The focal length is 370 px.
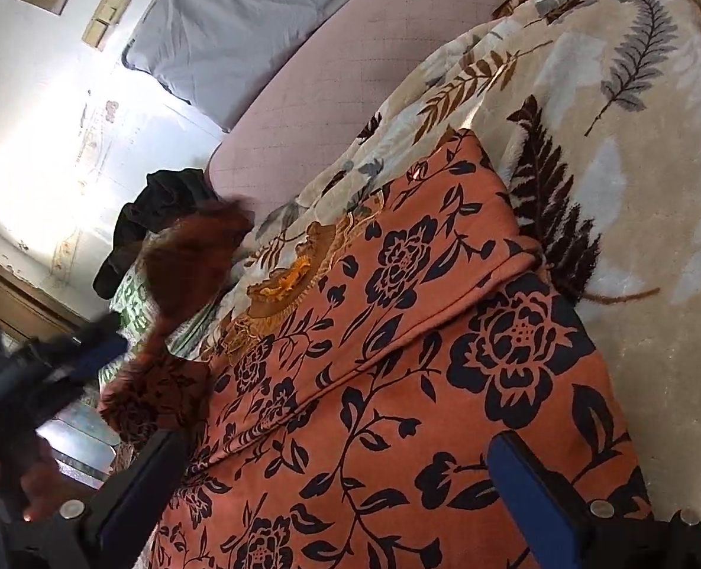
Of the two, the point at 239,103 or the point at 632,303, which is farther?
the point at 239,103

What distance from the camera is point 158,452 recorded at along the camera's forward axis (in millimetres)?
84

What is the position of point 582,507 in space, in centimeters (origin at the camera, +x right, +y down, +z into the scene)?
(5.7, 5.1, 6.1)

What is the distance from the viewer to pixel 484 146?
280mm

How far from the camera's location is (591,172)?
0.177 metres

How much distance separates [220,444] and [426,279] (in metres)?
0.263

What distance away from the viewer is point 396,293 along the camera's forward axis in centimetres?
24.3

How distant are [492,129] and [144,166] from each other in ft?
3.074

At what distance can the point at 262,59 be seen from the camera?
1.900 feet

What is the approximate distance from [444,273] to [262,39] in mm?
616

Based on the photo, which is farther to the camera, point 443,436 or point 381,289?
point 381,289

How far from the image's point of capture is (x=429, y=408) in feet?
0.568

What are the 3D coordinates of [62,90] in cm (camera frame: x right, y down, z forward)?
(-80.4, -59.3, 68.3)

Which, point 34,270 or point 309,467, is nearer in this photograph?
point 309,467

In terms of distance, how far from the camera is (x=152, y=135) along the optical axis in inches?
31.97

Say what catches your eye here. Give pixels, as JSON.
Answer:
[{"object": "garment", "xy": [196, 267]}]

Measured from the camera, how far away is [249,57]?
57.8cm

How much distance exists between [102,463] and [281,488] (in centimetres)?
118.9
